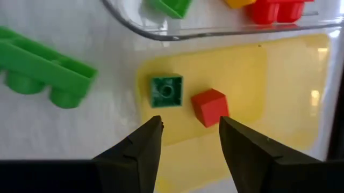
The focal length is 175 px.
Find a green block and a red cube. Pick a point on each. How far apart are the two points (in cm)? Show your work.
Green block: pixel (165, 91), depth ≈ 19.1 cm
Red cube: pixel (210, 106), depth ≈ 19.5 cm
Gap in the image plane ≈ 5.2 cm
Depth gap = 19.5 - 19.1 = 0.4 cm
Distance = √(gap in the image plane² + depth gap²) = √(5.2² + 0.4²) = 5.2 cm
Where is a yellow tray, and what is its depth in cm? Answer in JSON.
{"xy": [242, 70], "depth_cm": 22.8}
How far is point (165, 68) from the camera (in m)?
0.198
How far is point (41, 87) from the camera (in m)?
0.149
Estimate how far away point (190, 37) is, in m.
0.197
